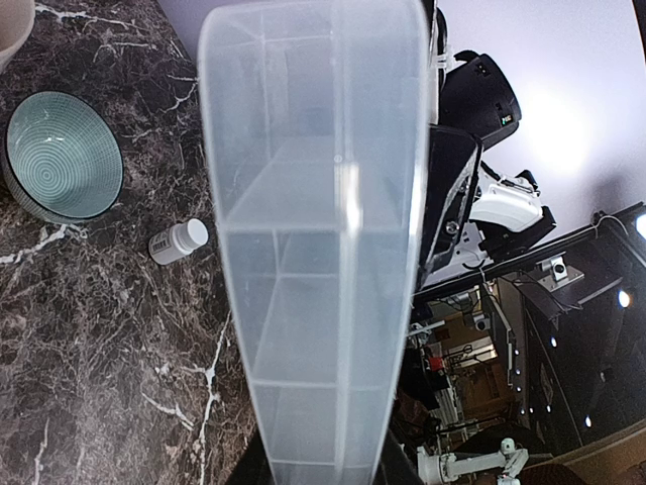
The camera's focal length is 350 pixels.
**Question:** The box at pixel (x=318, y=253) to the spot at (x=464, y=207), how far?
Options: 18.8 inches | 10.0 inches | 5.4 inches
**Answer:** 5.4 inches

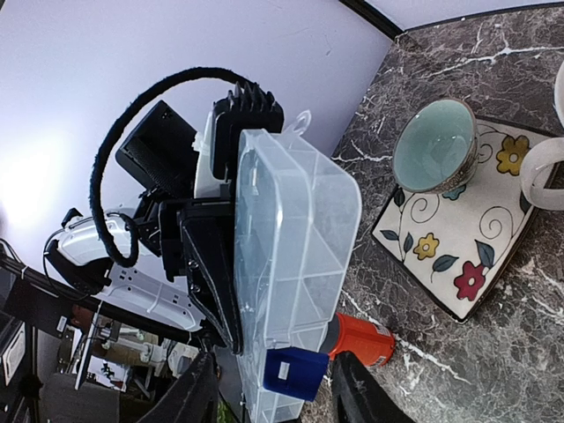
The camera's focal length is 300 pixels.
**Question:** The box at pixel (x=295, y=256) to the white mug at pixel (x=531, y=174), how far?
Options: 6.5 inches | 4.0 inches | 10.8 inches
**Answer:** 6.5 inches

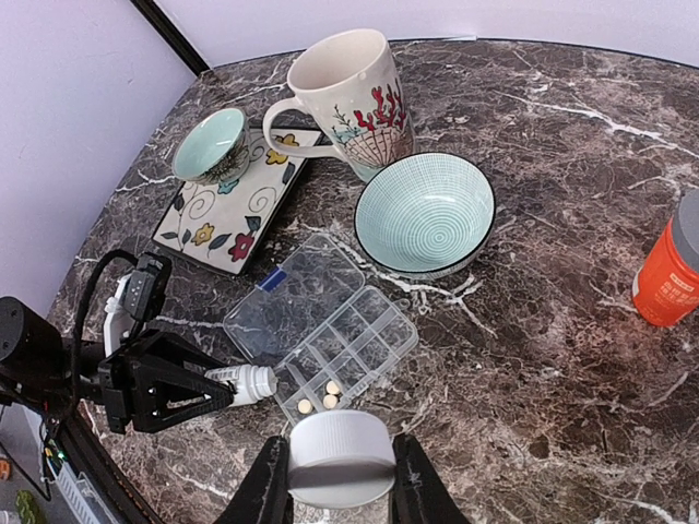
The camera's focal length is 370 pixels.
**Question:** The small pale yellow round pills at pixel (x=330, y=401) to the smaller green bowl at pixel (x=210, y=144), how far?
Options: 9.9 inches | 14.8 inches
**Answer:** 14.8 inches

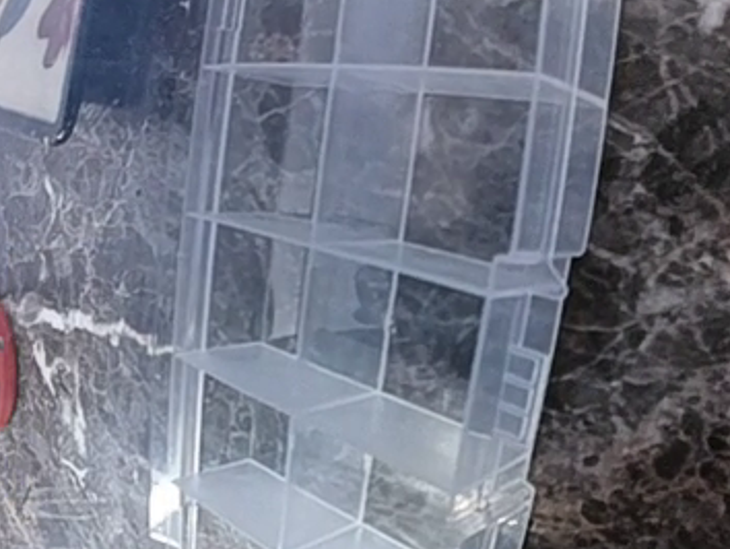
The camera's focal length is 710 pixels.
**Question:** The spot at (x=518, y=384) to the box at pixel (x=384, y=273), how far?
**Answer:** 1.1 inches

